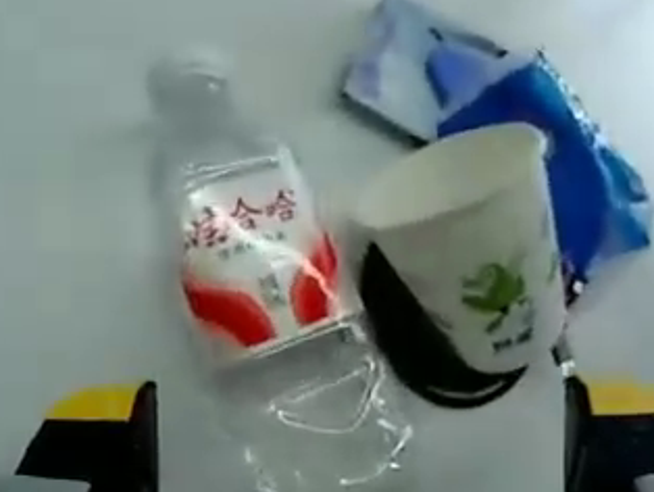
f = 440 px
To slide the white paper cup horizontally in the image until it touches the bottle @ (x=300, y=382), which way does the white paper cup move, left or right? left
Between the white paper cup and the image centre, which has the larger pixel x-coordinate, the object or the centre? the object
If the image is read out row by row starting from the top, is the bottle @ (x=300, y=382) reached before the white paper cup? no
